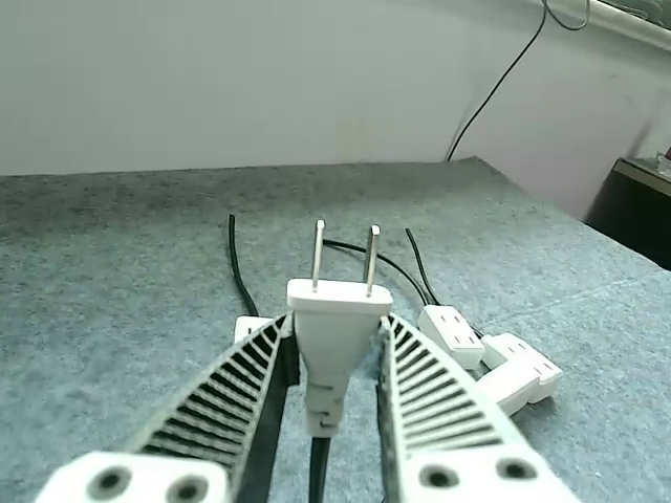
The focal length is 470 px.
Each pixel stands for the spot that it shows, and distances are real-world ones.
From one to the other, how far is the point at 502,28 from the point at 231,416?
0.67m

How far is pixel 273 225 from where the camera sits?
436mm

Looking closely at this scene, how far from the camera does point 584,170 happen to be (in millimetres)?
983

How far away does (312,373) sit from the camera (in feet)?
0.41

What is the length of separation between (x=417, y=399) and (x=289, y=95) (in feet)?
1.53

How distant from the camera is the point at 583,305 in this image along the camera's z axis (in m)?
0.45

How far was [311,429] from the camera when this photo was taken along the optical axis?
13.4 cm

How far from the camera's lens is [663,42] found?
83.3 centimetres

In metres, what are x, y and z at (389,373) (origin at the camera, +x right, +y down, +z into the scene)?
(0.012, 0.026, 0.101)

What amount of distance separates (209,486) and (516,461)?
48 millimetres

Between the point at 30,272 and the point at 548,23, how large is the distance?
706 millimetres

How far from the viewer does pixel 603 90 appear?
853 mm

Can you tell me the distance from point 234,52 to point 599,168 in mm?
863

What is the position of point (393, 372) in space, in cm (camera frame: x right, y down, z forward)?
(1.2, 2.6, 10.1)

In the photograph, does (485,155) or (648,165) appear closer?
(485,155)

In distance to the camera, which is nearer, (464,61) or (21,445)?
(21,445)

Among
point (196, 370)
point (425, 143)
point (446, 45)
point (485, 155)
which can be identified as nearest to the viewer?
point (196, 370)

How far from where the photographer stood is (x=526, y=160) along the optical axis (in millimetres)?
847

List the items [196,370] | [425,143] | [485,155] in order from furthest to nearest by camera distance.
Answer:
[485,155] → [425,143] → [196,370]

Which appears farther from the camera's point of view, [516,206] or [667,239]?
[667,239]

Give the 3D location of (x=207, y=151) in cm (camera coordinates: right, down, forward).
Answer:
(-13.4, -10.5, 49.5)

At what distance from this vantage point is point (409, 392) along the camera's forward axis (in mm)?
95

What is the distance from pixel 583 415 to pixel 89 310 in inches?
12.92
